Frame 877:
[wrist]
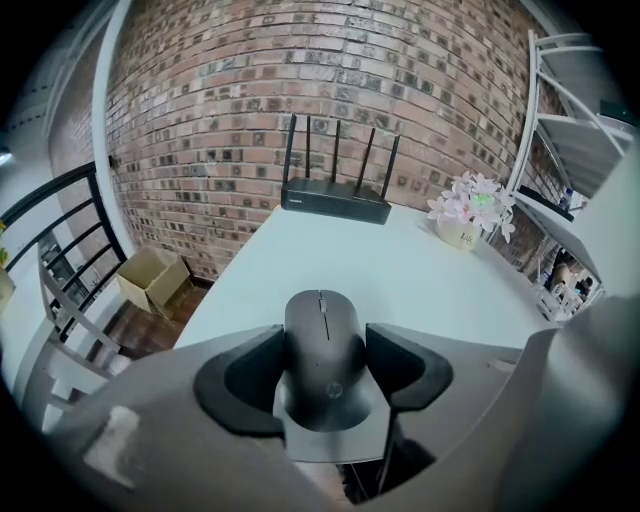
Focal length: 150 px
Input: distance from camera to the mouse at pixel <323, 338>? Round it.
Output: 4 inches
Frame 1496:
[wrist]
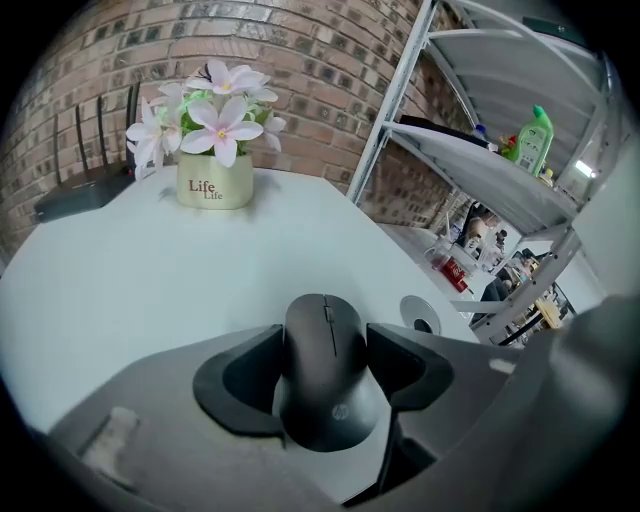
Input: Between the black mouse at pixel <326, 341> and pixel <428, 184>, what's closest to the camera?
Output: the black mouse at pixel <326, 341>
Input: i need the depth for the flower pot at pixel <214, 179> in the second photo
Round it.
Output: 7 inches
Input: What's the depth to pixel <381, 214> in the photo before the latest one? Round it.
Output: 13 inches
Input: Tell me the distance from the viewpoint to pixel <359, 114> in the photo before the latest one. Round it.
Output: 15 inches
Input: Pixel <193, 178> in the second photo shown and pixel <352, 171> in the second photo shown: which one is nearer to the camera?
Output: pixel <193, 178> in the second photo shown
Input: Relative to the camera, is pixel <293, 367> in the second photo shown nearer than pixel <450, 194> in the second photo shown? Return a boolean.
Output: true
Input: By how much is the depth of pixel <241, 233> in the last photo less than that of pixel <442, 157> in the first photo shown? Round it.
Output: 10 inches
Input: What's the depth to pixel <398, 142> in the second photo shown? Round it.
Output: 18 inches
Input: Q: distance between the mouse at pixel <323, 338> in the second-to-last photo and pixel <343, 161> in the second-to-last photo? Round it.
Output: 21 inches
